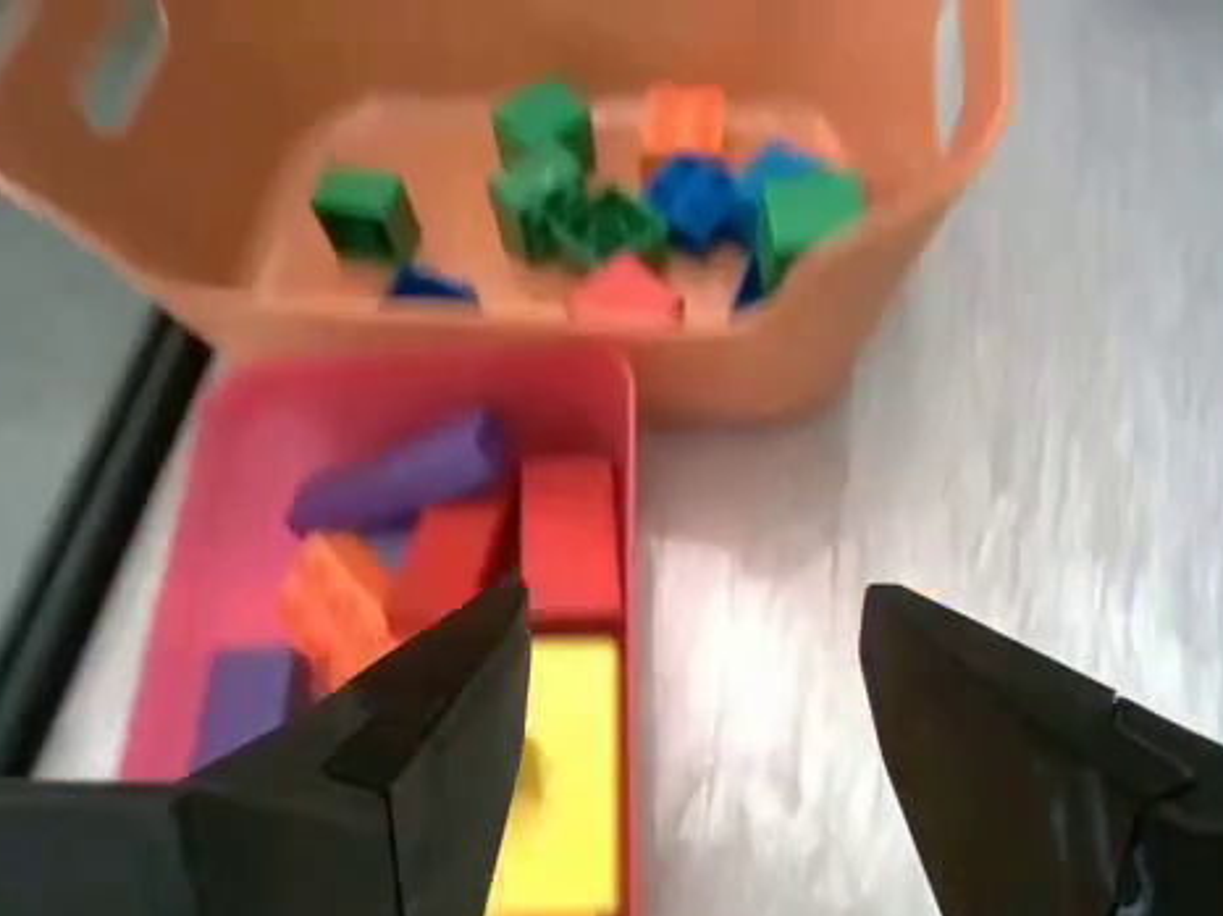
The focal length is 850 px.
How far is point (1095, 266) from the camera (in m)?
0.313
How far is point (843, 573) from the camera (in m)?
0.273
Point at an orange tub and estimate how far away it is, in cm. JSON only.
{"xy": [292, 82], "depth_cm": 34.8}
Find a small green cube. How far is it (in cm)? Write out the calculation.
Pixel: (544, 119)
Edges: (494, 125), (591, 125)
Span in the image = 591 − 494 = 97 px
Actual span ≈ 3.7 cm
Distance = focal length × actual span ÷ span in the image = 850 × 3.7 ÷ 97 = 32.4 cm
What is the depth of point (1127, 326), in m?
0.302
